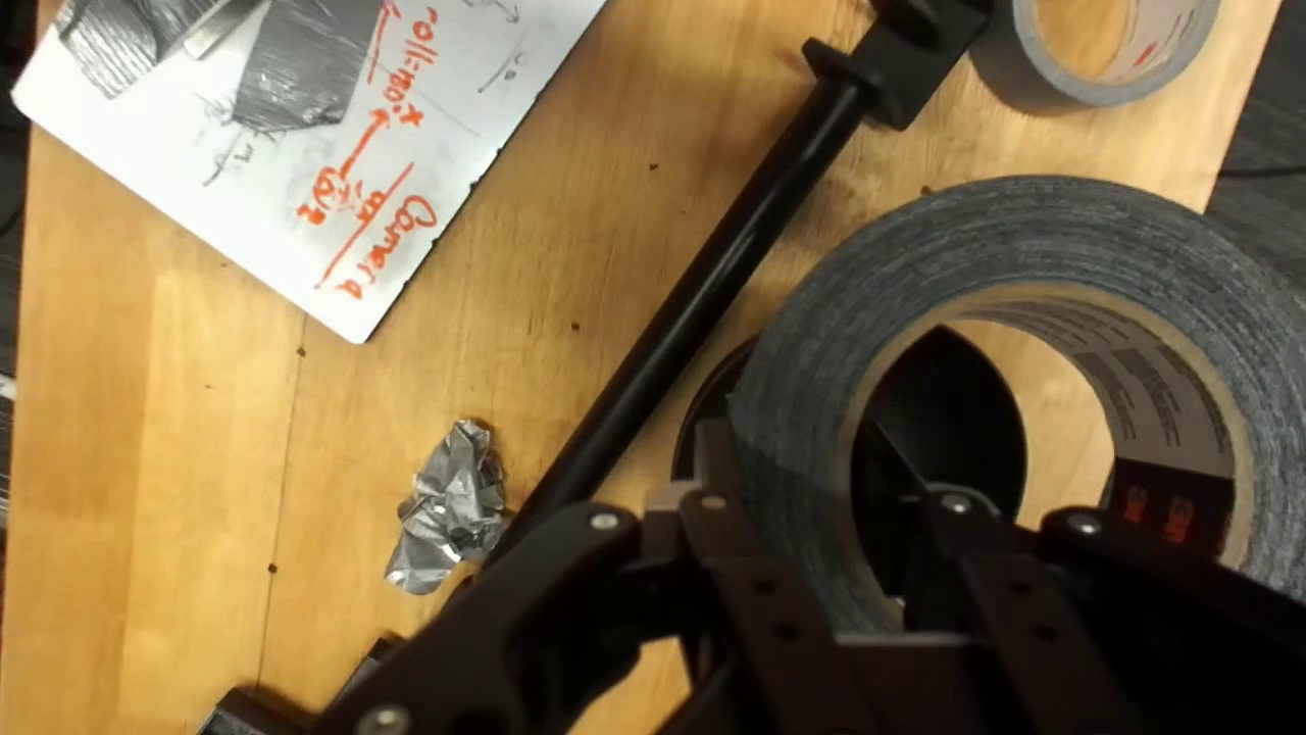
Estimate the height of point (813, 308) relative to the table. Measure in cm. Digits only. 25.3
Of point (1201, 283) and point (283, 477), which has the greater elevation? point (1201, 283)
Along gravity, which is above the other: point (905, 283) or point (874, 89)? point (905, 283)
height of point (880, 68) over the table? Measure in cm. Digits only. 3.1
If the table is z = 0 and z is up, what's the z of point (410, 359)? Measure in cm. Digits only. 0.0
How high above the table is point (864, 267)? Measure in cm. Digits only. 25.3
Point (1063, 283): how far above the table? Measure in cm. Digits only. 25.9
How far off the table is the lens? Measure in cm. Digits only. 40.0
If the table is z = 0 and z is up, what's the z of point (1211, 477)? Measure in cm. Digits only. 26.0
